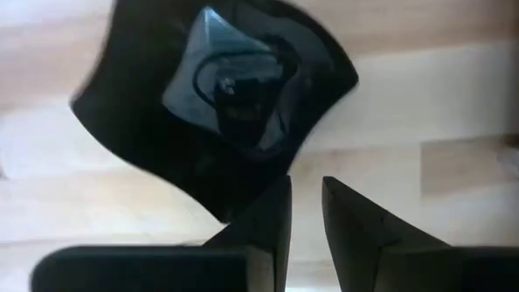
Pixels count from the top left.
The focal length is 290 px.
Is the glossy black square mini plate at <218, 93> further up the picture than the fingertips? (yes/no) yes
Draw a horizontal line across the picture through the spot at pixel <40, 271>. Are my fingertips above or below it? above
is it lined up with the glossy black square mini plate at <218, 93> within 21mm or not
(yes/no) no
